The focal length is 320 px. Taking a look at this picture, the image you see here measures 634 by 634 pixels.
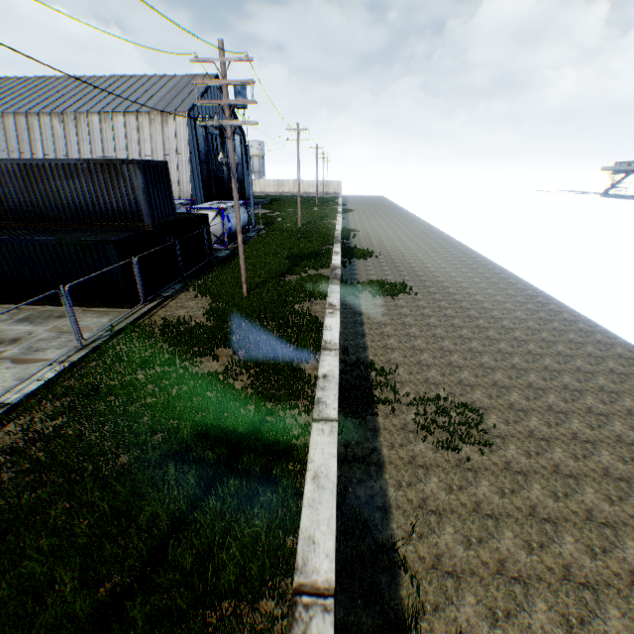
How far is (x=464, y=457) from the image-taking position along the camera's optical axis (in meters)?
7.03

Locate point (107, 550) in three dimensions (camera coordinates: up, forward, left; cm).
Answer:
(-365, 496, 328)

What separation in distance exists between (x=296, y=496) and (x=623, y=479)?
6.72m

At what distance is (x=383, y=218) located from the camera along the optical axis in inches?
1689

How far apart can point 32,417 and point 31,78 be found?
5985cm

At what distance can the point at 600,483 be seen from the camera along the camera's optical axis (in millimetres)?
6445

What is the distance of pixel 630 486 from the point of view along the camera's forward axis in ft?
21.0

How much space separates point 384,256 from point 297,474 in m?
20.0

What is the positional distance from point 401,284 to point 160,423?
13.5 meters

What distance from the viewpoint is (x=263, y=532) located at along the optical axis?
501cm

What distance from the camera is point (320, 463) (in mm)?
2312

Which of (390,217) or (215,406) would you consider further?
(390,217)

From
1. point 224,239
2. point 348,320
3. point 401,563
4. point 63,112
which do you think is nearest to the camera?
point 401,563

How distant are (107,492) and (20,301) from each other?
13360 mm

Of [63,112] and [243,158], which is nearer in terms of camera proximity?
[63,112]

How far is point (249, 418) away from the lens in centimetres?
764

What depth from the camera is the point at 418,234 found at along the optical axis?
32.2 meters

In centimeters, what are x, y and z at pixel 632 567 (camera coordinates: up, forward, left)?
(-401, 509, -506)

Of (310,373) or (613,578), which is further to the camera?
(310,373)

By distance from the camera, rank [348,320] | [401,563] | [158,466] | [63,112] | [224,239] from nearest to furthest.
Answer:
1. [401,563]
2. [158,466]
3. [348,320]
4. [224,239]
5. [63,112]

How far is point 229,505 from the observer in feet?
18.3

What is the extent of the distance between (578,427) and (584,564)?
3.71 meters

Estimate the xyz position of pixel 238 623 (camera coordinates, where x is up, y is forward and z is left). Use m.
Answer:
(-4.24, 4.39, 1.09)
